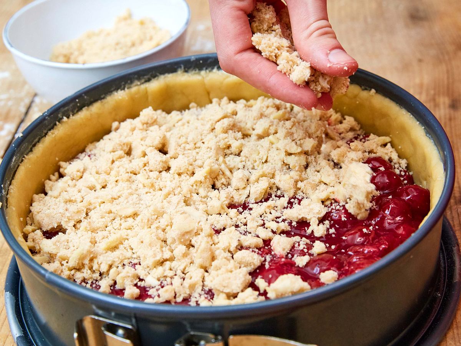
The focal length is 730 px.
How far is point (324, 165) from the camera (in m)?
0.43
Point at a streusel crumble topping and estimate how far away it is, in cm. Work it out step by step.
Location: (209, 202)
Edge pixels: (29, 235), (405, 163)
Apparent span = √((405 − 29)² + (235 − 163)²) = 383 px
True span ≈ 22.0 cm
Distance from the camera = focal length × true span ÷ apparent span = 730 × 22.0 ÷ 383 = 41.9 cm
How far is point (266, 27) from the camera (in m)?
0.43
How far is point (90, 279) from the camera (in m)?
0.39
